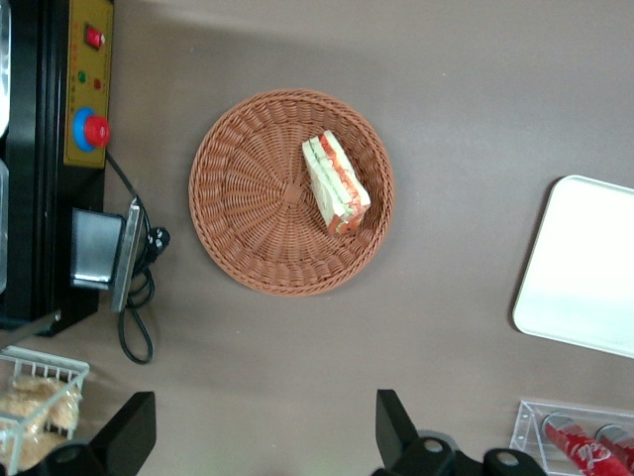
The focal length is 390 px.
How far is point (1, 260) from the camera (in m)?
0.459
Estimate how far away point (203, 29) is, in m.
0.562
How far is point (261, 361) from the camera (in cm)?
62.8
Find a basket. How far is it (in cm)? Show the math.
Position in the image: (248, 198)
Edges: (291, 89), (291, 295)
Apparent span = 295 − 89 = 206 px
Real span ≈ 28.7 cm
Distance = focal length × real span ÷ apparent span = 390 × 28.7 ÷ 206 = 54.3 cm
